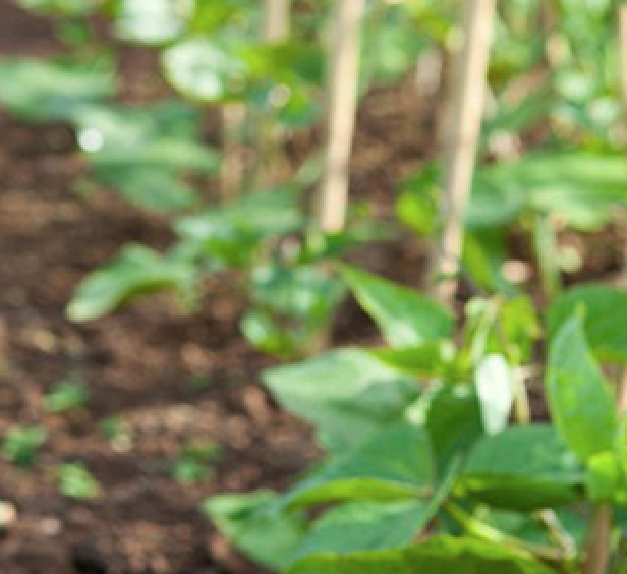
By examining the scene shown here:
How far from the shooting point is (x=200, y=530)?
2001 millimetres

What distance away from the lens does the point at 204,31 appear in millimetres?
2413

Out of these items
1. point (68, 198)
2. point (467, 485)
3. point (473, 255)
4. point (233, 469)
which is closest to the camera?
point (467, 485)

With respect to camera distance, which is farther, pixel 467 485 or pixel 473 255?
pixel 473 255

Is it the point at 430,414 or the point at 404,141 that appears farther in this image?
the point at 404,141

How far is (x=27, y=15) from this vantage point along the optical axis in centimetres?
416

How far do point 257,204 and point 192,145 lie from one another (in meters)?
0.24

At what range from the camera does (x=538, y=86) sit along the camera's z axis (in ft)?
9.85

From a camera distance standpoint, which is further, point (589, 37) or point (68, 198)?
point (68, 198)

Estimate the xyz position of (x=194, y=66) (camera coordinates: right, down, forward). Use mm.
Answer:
(-142, -262, 2350)

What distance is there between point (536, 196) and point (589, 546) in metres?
0.55

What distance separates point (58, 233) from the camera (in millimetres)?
2916

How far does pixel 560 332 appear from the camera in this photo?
135 centimetres

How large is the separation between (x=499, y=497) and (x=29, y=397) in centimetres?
106

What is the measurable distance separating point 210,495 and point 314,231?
0.34 meters

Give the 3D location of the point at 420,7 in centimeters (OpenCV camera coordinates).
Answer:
(13, -34, 240)

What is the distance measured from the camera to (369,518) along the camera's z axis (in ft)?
4.48

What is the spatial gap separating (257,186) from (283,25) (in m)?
0.21

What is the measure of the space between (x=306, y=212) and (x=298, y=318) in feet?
1.36

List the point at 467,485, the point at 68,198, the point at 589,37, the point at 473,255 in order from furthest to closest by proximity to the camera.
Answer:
1. the point at 68,198
2. the point at 589,37
3. the point at 473,255
4. the point at 467,485

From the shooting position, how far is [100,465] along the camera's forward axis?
216 centimetres

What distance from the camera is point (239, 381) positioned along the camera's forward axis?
2367mm

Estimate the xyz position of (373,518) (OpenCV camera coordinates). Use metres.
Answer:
(0.04, 0.16, 1.37)
